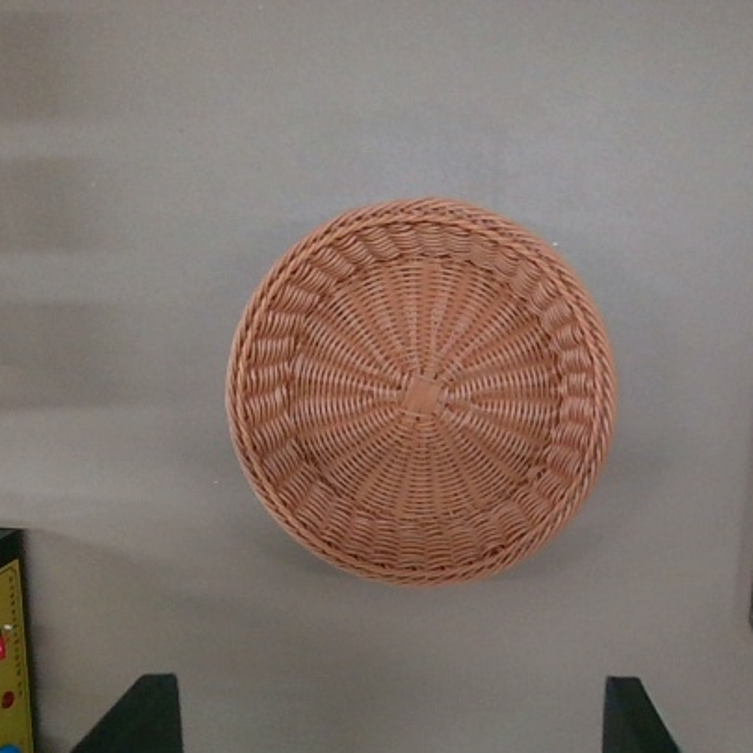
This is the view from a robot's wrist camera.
Q: Tell me the width of the basket at (422, 376) in the real world. [inches] Number only.
A: 11.4
Q: How far does the camera sit from the basket at (422, 376) in inches? Number only.
A: 22.8
